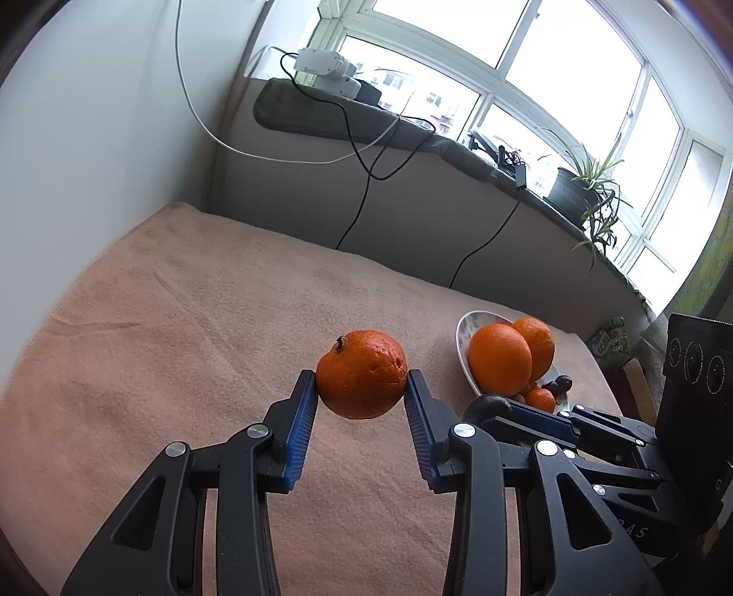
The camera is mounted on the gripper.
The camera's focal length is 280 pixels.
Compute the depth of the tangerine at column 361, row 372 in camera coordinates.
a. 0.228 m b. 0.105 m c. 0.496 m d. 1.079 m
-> b. 0.105 m
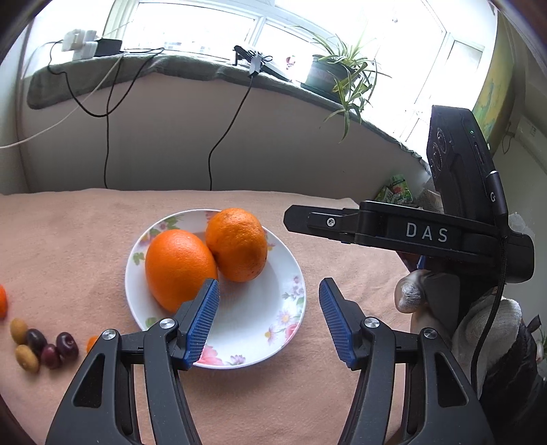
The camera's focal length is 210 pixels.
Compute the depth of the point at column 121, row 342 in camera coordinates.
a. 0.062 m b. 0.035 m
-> a. 0.062 m
